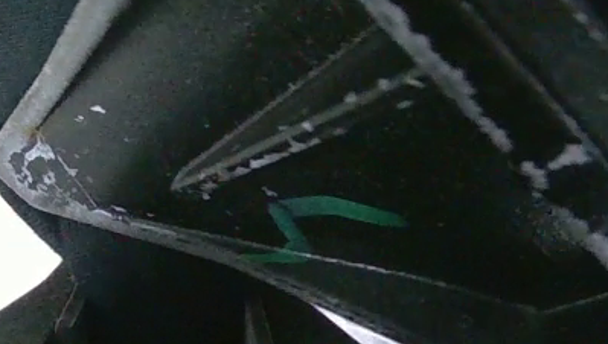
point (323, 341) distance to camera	8.6 centimeters
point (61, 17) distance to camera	8.8 centimeters
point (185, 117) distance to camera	7.5 centimeters
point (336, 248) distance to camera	8.2 centimeters
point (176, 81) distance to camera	7.1 centimeters
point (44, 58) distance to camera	9.0 centimeters
